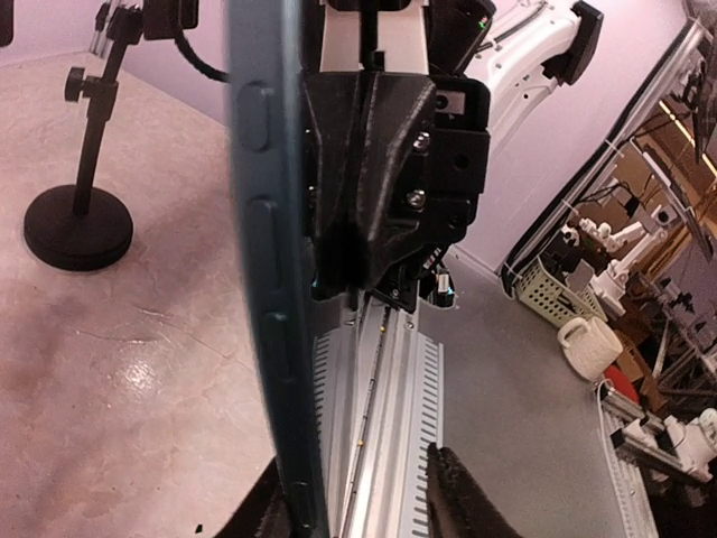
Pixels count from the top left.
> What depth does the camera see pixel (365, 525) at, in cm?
25.3cm
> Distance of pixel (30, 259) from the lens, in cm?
25.5cm
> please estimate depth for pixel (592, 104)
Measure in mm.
597mm
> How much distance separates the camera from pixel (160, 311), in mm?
306mm
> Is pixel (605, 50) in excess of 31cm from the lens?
yes
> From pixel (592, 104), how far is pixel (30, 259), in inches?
33.0in
